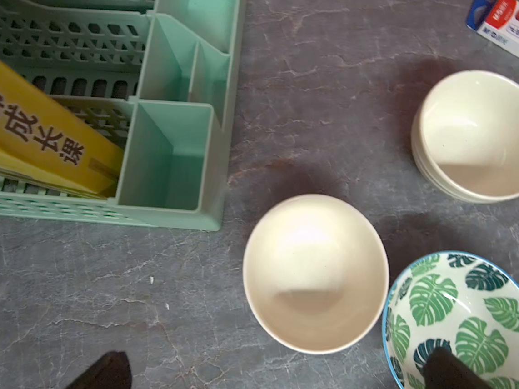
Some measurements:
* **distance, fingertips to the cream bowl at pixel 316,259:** 204 millimeters
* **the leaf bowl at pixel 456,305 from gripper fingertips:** 256 millimeters
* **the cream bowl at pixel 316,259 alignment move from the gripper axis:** 39 millimeters to the right; 101 millimeters down
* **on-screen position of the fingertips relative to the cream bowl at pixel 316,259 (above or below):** below
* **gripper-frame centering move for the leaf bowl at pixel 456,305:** 167 millimeters to the right; 128 millimeters down
